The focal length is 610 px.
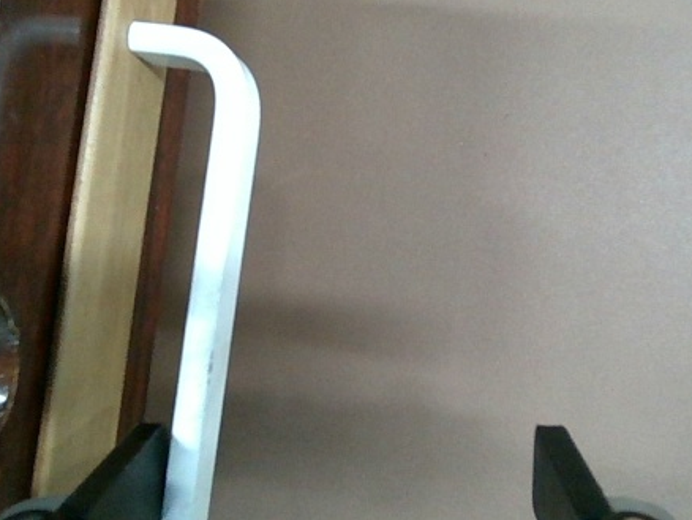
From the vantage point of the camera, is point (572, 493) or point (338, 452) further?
point (338, 452)

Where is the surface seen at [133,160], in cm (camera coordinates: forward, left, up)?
(15.6, 5.3, 2.5)

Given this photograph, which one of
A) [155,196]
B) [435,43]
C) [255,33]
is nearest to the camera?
[155,196]

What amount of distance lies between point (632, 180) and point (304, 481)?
205mm

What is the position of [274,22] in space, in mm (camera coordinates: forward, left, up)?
(300, 35, 117)

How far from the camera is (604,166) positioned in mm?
263

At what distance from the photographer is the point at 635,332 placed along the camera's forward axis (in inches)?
10.24

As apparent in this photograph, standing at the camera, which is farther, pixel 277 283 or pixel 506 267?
pixel 277 283

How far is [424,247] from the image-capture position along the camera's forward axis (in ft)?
0.927

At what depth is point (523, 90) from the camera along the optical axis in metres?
0.271

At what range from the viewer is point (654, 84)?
25.8cm

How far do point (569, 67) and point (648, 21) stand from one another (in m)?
0.040

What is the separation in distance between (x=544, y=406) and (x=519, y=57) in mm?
159

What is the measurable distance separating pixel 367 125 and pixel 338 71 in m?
0.030

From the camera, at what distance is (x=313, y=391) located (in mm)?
296

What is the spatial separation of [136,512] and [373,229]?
0.579ft

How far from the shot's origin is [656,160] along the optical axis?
10.15 inches

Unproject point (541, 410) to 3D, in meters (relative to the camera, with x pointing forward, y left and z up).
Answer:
(0.270, -0.087, -0.067)

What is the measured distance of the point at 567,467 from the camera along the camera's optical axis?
12.8 cm

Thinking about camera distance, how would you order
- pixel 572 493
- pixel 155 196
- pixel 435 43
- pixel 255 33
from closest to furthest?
pixel 572 493 < pixel 155 196 < pixel 435 43 < pixel 255 33

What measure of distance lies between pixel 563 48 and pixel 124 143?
0.203 m

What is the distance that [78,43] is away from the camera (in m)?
0.135

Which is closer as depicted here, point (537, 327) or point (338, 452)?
point (537, 327)
